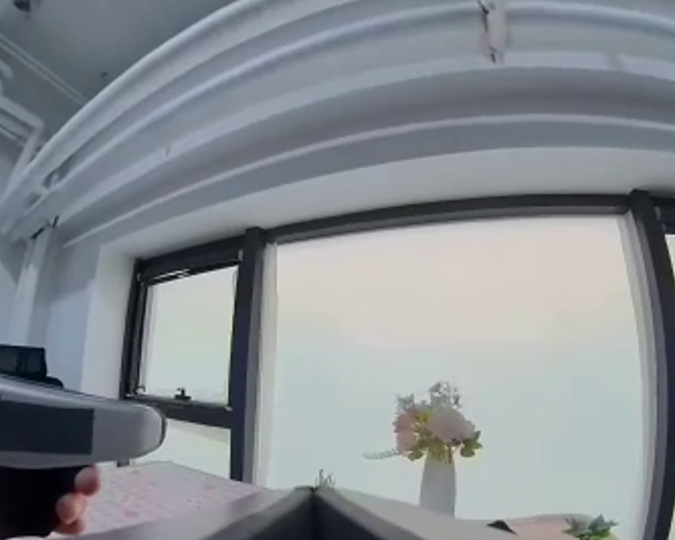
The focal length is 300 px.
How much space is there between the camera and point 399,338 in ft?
3.90

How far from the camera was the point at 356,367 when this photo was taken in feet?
3.96

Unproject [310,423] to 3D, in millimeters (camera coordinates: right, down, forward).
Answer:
(-113, 653, 1186)

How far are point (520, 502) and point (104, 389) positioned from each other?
215.1 centimetres

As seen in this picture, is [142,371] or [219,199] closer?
[219,199]

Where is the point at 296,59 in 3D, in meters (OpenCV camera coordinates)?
(-0.120, -0.676, 0.916)

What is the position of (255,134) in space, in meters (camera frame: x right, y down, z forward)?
(-0.336, -0.585, 1.267)

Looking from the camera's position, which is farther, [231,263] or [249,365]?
[231,263]

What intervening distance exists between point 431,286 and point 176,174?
4.403 feet

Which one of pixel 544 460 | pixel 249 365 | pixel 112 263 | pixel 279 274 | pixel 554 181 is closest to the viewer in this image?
pixel 544 460

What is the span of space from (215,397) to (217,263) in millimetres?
701

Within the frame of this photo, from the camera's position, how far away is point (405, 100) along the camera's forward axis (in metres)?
1.09

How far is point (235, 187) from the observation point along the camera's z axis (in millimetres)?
1292

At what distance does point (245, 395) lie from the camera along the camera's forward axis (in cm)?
122.4

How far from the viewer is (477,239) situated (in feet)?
4.02

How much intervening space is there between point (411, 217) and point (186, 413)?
1.44 metres

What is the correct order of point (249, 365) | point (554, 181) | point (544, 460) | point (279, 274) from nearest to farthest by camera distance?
point (544, 460) < point (554, 181) < point (249, 365) < point (279, 274)

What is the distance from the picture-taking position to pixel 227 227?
1.51 metres

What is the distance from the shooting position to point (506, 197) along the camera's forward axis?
1.18 metres

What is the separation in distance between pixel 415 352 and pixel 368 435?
382 mm

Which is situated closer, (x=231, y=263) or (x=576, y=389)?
(x=576, y=389)

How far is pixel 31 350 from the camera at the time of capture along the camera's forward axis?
1141 mm

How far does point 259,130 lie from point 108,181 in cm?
83.3
